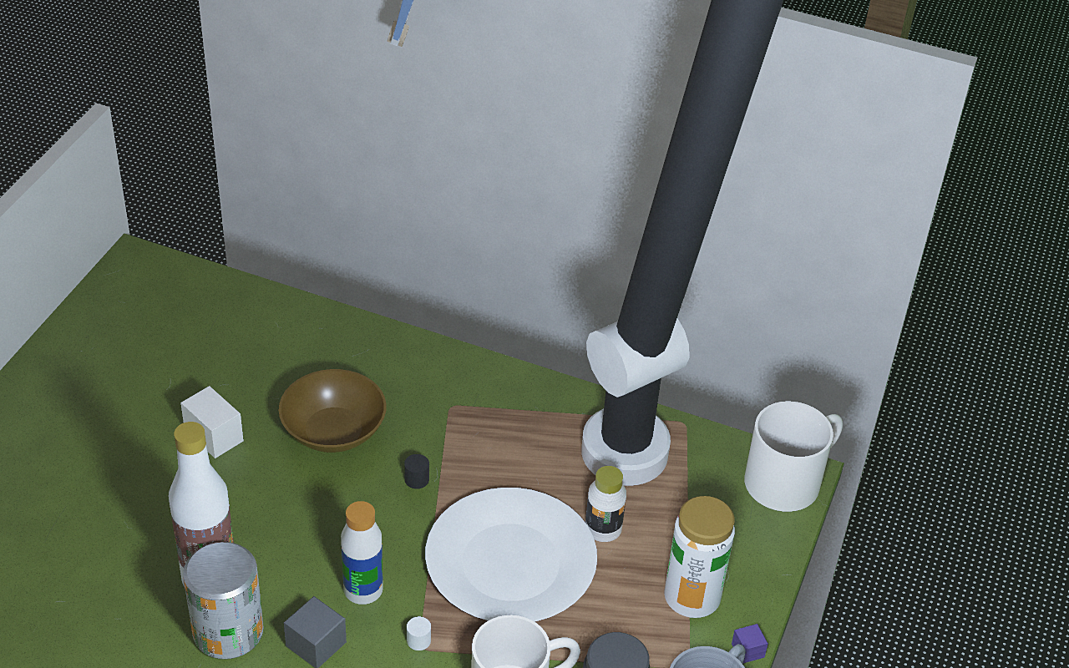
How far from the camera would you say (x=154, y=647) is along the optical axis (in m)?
1.77

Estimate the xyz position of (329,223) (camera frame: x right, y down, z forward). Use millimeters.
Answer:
(-300, -162, 2472)

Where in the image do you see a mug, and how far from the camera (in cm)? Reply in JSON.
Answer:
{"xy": [794, 438], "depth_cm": 198.5}

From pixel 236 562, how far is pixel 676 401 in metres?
0.89

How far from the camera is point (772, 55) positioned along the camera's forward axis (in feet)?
6.55

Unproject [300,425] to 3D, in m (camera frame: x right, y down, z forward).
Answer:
(-0.277, 0.108, 1.997)

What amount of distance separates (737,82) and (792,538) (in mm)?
623

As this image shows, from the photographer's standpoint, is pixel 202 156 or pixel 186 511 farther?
pixel 202 156

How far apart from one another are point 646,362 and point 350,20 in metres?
0.68

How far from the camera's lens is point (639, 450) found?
6.409 feet

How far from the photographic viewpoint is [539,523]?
1908mm

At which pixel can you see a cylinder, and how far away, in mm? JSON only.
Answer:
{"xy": [418, 633], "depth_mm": 1772}

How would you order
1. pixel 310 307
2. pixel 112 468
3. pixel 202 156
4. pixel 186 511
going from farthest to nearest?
pixel 202 156, pixel 310 307, pixel 112 468, pixel 186 511

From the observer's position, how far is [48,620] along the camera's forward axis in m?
1.79

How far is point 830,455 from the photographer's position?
2.39 meters

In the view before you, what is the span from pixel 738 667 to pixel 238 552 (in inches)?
20.48

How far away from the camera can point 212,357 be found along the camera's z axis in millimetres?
2083

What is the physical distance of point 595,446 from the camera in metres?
1.96

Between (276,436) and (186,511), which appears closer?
(186,511)
